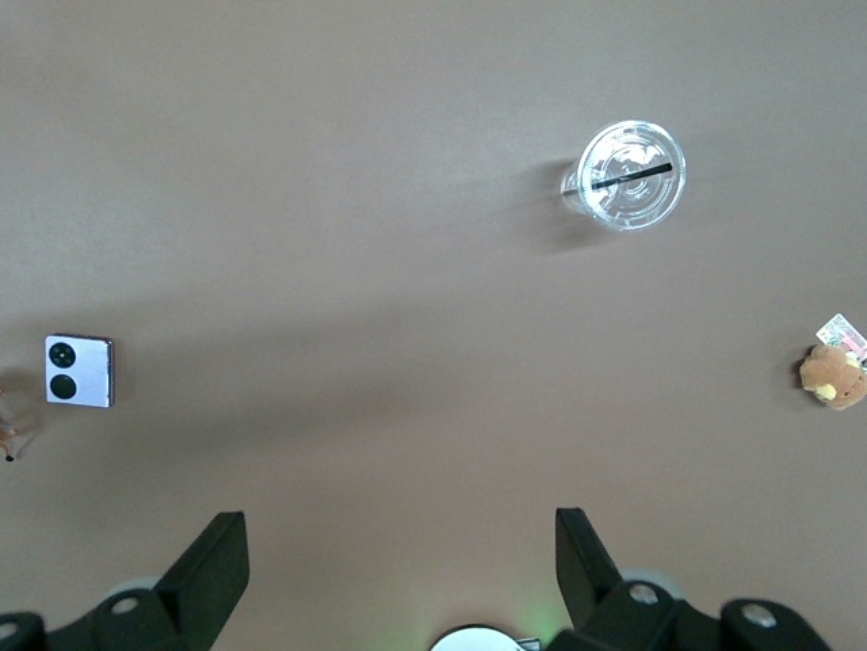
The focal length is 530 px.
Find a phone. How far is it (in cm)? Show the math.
Pixel: (79, 369)
Edges: (45, 370), (113, 370)
Size in the image = 113 - 45 = 68 px
Real size ~ 7.9 cm
Depth = focal length * real size / size in the image = 530 * 7.9 / 68 = 61.6 cm
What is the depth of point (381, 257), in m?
0.616
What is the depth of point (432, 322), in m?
0.631
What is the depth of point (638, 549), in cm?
69.0
